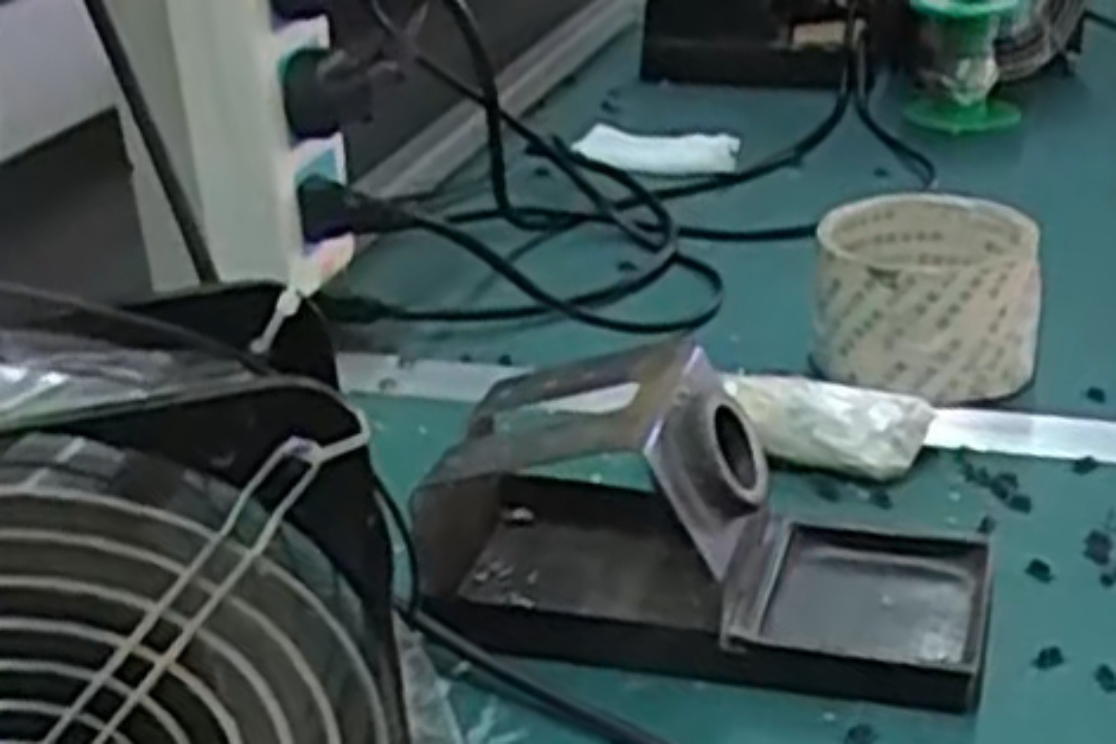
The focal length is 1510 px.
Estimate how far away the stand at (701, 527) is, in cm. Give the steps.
Opposite edges: (409, 500), (989, 577)
Actual size ≈ 17.0 cm
Size in the image = √((989 - 409)² + (577 - 500)²) = 585 px
Depth = focal length · actual size / size in the image = 1510 · 17.0 / 585 = 43.9 cm
